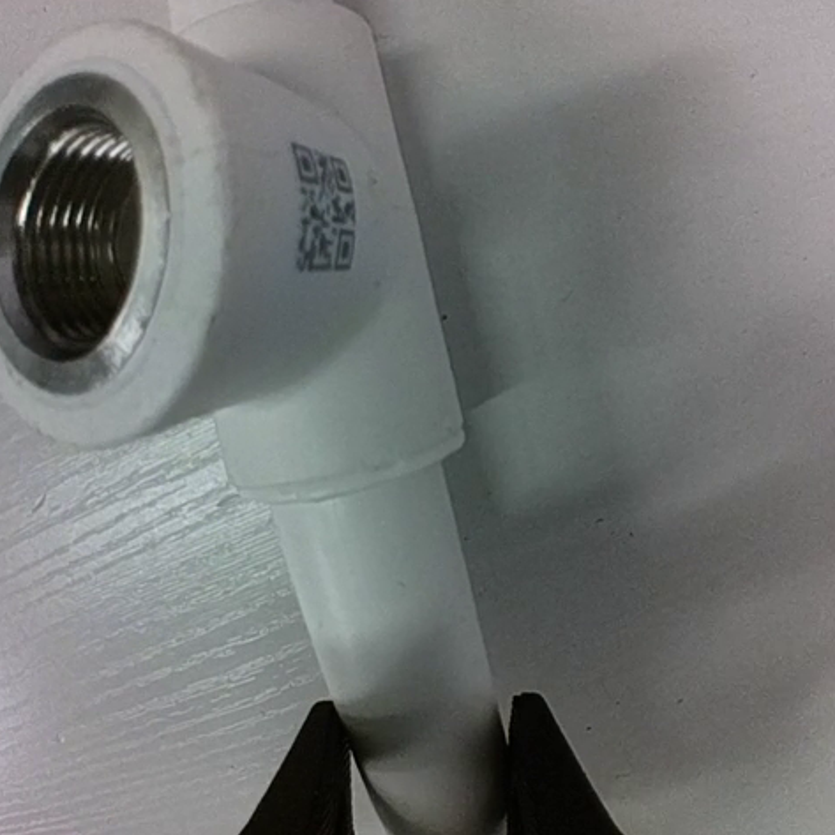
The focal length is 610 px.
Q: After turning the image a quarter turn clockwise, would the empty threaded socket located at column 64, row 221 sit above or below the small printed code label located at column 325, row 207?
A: above
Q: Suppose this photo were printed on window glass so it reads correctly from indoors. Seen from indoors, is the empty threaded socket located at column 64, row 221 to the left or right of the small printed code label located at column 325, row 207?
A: left
